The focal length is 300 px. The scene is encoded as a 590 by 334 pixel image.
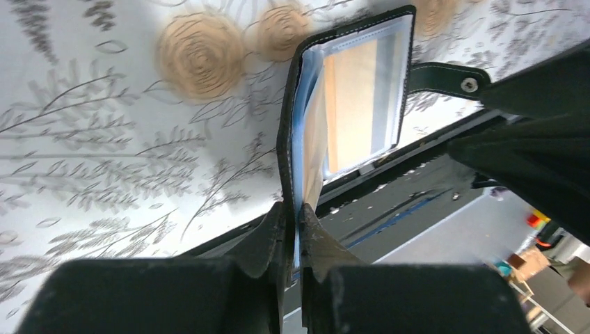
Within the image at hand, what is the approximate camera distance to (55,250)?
5.93 inches

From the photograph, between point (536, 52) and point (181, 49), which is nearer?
point (181, 49)

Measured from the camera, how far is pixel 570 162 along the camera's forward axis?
121 millimetres

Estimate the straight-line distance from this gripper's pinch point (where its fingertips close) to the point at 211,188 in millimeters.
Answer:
56

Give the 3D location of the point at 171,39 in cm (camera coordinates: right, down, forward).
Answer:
(-5.2, -5.5, 12.4)

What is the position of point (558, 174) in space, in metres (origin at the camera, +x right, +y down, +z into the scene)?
(0.112, 0.002, 0.126)

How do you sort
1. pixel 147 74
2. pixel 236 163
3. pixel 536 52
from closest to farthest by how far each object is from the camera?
1. pixel 147 74
2. pixel 236 163
3. pixel 536 52

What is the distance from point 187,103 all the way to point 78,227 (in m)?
0.084

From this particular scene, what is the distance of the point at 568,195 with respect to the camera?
132mm

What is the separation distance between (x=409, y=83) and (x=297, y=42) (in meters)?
0.090

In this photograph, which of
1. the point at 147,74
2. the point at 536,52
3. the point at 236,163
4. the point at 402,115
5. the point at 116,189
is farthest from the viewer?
the point at 536,52

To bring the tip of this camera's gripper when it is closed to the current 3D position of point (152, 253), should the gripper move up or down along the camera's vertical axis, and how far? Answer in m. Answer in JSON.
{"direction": "down", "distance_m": 0.032}

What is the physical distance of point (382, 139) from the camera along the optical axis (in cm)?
21.3

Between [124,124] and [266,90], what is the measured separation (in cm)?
7.0

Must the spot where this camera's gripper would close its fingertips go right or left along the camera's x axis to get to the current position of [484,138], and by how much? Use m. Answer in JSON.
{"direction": "right", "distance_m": 0.095}

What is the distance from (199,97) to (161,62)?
23 millimetres

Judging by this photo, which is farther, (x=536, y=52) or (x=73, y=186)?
(x=536, y=52)

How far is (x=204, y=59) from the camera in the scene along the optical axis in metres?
0.135

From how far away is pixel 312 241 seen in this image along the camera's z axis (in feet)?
0.304

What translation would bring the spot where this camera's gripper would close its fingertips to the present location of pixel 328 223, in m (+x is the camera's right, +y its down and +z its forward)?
(0.029, 0.027, 0.109)

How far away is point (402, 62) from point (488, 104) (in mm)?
62

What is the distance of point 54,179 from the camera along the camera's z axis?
0.434ft

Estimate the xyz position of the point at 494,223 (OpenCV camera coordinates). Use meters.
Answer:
(0.336, 0.090, 0.504)

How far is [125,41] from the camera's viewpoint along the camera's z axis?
117 mm

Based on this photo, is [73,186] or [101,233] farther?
[101,233]

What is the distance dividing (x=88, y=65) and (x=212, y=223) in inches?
4.41

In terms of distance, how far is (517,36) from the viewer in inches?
9.64
